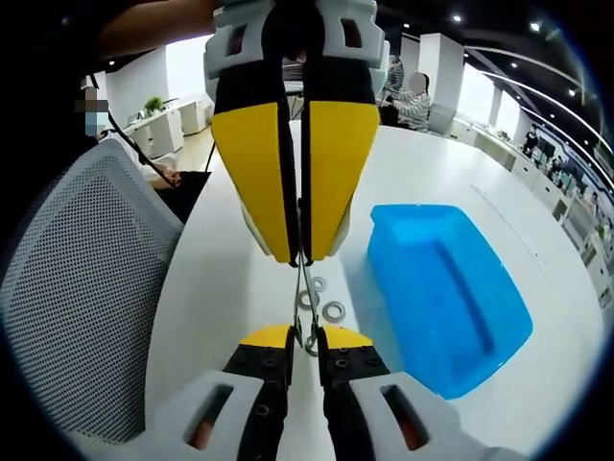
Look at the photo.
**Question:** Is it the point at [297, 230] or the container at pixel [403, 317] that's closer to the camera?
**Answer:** the point at [297, 230]

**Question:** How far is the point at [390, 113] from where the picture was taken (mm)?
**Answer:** 1884 millimetres

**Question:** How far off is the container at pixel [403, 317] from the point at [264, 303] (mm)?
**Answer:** 112 millimetres

